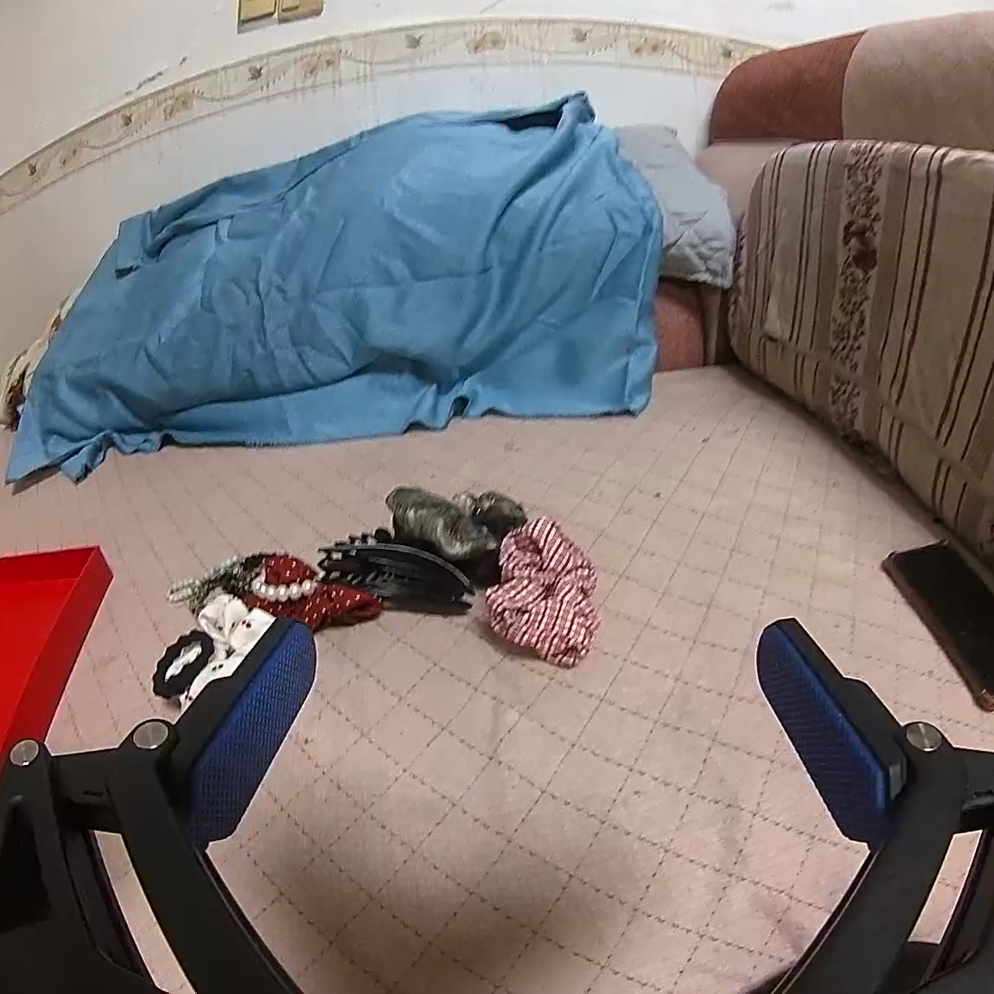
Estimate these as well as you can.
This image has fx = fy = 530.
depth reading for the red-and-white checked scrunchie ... 12.0 in.
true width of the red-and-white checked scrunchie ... 2.3 in.
